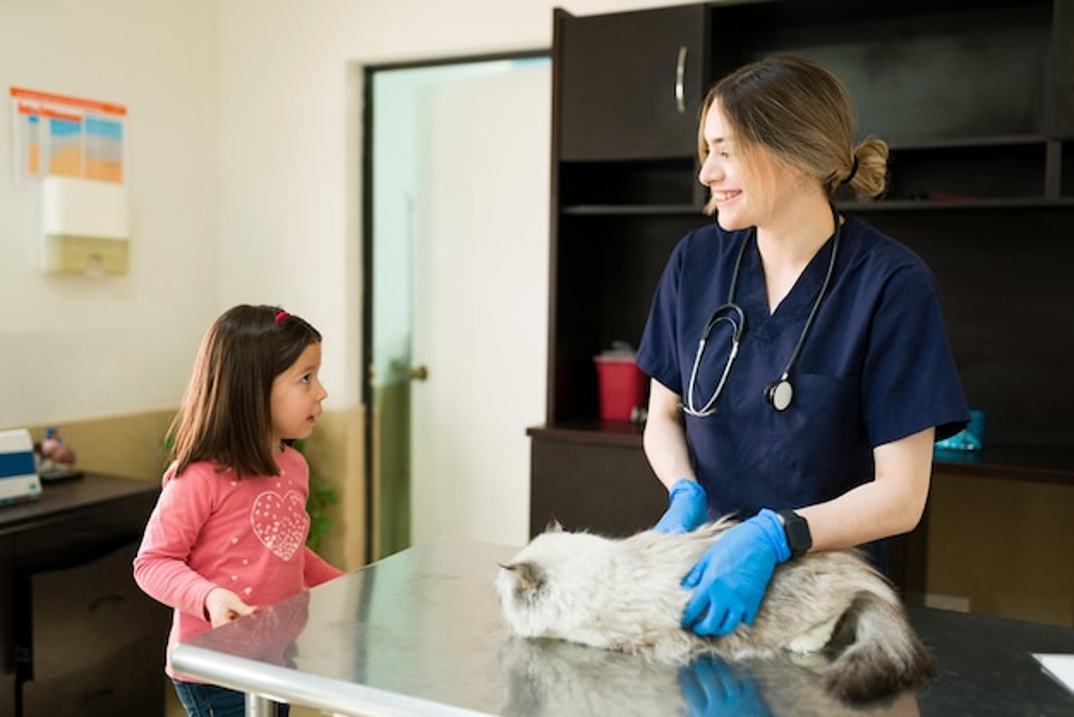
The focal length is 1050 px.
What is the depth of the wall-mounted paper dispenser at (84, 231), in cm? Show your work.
Edges: (84, 178), (84, 274)
Real size ~ 27.1 cm
Size in pixels = 274 - 178 = 96 px
Depth = focal length * real size / size in pixels = 1050 * 27.1 / 96 = 296.4 cm
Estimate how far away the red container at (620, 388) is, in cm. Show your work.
Edges: (620, 354), (620, 422)
Real size ~ 18.9 cm
Size in pixels = 422 - 354 = 68 px
Depth = focal length * real size / size in pixels = 1050 * 18.9 / 68 = 291.8 cm
